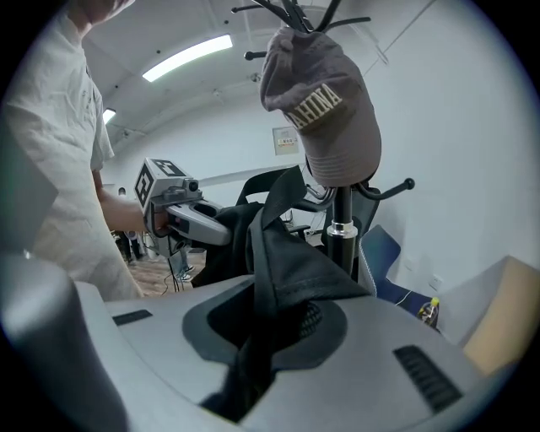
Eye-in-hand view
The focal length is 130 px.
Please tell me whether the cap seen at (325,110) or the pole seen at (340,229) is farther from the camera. Between the cap seen at (325,110) and the pole seen at (340,229), the one lying at greater depth is the pole.
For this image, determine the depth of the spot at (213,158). The spot at (213,158) is at a depth of 245.7 centimetres.
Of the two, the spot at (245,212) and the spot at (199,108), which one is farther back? Looking at the spot at (245,212) and the spot at (199,108), the one further back is the spot at (199,108).
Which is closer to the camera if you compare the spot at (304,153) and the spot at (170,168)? Comparing how far the spot at (304,153) and the spot at (170,168) are from the camera, the nearer is the spot at (170,168).
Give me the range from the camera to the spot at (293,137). From where the picture was taken, the spot at (293,137) is about 232.9 centimetres away.
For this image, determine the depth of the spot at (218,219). Looking through the camera, the spot at (218,219) is about 16.8 centimetres away.
